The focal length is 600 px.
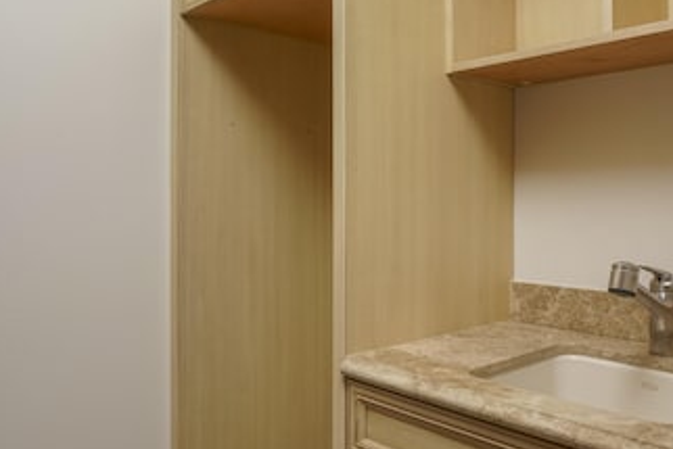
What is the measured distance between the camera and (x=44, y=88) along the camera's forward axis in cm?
143

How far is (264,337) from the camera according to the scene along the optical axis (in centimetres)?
191

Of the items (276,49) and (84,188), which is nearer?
(84,188)

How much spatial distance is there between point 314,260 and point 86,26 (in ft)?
3.42

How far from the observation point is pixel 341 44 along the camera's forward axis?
4.12 ft

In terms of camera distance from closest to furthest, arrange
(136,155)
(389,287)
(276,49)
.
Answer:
1. (389,287)
2. (136,155)
3. (276,49)

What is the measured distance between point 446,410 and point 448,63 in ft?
2.64

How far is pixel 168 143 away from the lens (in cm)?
169

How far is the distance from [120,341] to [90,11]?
0.91 metres

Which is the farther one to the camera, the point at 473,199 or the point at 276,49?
the point at 276,49

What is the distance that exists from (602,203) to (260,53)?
107cm

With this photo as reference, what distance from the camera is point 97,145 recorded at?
1.54 metres

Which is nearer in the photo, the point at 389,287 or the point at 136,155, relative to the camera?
the point at 389,287

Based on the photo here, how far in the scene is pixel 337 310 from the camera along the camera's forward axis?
131 centimetres

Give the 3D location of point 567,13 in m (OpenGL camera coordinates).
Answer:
(0.55, 0.52, -1.52)

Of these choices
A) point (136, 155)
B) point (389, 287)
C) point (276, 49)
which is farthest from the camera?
point (276, 49)

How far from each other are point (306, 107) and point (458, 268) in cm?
81

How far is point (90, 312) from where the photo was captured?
5.10 ft

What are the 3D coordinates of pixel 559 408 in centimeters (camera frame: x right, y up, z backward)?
(35, -29, -102)

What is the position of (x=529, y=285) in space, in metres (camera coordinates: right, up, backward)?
(0.49, -0.16, -1.66)

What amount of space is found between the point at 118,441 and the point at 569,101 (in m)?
1.51

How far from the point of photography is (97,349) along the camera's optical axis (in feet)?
5.16

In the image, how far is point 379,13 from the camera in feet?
4.32
